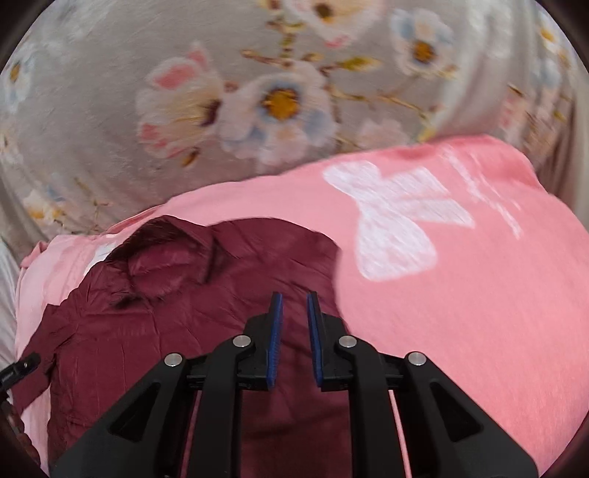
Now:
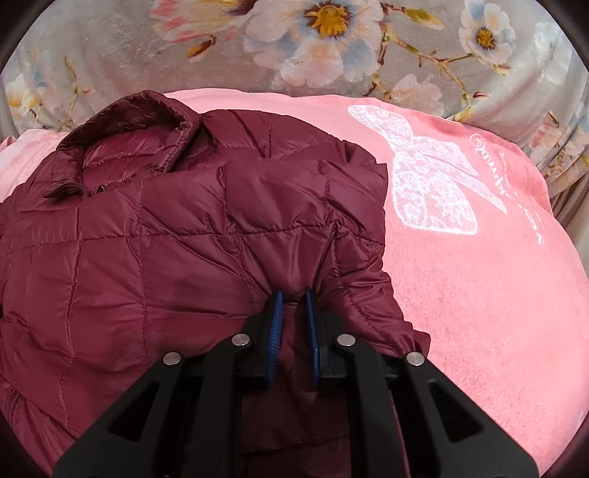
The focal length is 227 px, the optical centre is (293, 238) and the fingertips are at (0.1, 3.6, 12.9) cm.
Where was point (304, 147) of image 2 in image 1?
[287, 247]
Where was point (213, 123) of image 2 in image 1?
[223, 238]
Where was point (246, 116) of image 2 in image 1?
[243, 225]
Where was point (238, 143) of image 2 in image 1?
[244, 254]
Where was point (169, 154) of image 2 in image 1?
[202, 272]
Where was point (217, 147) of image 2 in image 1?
[231, 259]
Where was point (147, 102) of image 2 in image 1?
[168, 224]
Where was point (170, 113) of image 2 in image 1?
[191, 238]
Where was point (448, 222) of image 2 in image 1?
[407, 265]
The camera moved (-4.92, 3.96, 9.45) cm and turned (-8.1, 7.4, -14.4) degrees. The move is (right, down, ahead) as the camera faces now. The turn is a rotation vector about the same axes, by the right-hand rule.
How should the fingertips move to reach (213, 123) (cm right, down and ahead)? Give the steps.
Match in image 1: (223, 238)
Lens distortion: too large to triangulate
Depth ≈ 18.5 cm
Right of the camera ≈ -7.6 cm
Down from the camera ≈ -10.9 cm
From the fingertips = (right, down, depth) - fingertips = (-7.6, -10.9, 18.5) - (0.1, 3.6, 12.9) = (-7.7, -14.5, 5.6) cm
Between the fingers? no
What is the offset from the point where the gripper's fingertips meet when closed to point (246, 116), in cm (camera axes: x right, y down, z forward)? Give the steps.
Match in image 1: (243, 225)
Lens distortion: too large to triangulate
Depth ≈ 19.7 cm
Right of the camera ≈ -4.7 cm
Down from the camera ≈ -12.1 cm
From the fingertips = (right, down, depth) - fingertips = (-4.7, -12.1, 19.7) - (0.1, 3.6, 12.9) = (-4.8, -15.7, 6.8) cm
Between the fingers? no
